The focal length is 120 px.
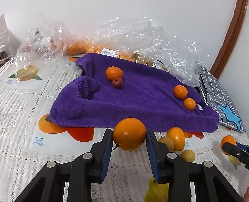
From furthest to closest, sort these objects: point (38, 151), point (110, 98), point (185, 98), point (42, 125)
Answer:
point (185, 98)
point (110, 98)
point (42, 125)
point (38, 151)

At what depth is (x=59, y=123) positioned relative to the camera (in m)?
0.153

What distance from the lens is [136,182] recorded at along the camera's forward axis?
0.128m

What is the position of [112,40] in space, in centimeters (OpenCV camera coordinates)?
(-4.5, -21.4, 40.2)

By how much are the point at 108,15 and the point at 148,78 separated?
0.302m

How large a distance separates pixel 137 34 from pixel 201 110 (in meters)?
0.349

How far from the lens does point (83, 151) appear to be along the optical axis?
0.142 meters

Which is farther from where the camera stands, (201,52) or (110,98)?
(201,52)

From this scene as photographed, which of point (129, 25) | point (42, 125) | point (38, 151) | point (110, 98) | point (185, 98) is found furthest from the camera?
point (129, 25)

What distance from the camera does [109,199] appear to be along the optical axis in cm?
10.2

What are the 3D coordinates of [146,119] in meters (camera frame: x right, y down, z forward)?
(0.036, 0.030, 0.194)

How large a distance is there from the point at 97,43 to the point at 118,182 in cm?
40.5

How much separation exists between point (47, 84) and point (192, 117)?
301 millimetres

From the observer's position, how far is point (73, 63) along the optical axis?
31.3cm

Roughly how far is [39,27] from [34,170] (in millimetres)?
363

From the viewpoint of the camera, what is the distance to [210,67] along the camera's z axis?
0.634 m

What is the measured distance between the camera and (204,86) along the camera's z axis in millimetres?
415

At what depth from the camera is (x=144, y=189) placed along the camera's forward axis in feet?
0.403

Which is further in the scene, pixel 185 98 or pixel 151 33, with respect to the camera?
pixel 151 33

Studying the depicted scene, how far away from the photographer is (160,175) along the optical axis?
0.220ft

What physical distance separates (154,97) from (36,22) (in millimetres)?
360

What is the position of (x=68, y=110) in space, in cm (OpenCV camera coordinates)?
(-7.8, 1.3, 16.1)

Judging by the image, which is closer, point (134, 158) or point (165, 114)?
point (134, 158)
